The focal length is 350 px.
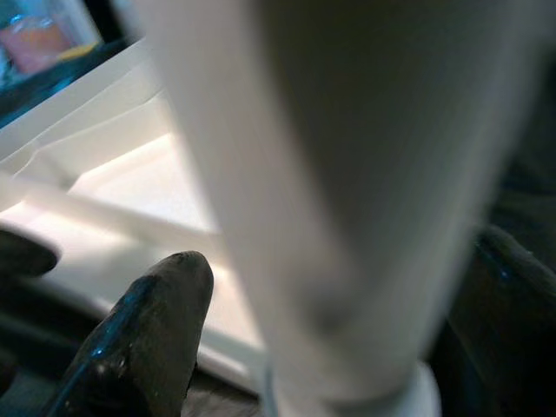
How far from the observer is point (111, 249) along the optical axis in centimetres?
22.2

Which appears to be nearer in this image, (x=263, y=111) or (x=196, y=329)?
(x=263, y=111)

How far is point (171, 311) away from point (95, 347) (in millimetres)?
14

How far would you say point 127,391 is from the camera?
0.062 meters

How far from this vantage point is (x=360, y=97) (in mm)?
46

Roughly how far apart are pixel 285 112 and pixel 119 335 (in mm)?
49

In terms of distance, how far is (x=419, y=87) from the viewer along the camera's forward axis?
0.158 feet

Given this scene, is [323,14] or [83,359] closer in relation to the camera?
[323,14]

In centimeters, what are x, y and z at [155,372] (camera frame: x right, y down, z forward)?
(-2.4, 3.3, 6.9)

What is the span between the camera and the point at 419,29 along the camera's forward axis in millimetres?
45

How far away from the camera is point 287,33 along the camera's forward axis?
0.042m

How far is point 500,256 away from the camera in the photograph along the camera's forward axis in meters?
0.069

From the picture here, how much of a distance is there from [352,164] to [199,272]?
4.5 centimetres

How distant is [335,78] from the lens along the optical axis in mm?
44

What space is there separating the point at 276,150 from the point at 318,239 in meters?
0.016

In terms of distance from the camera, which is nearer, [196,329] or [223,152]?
[223,152]

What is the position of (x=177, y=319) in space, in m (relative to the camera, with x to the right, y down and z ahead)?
(-0.020, 0.023, 0.071)

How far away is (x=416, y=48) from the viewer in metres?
0.046

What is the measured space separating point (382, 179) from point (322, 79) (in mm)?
17

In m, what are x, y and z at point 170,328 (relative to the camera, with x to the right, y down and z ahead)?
(-0.021, 0.025, 0.070)
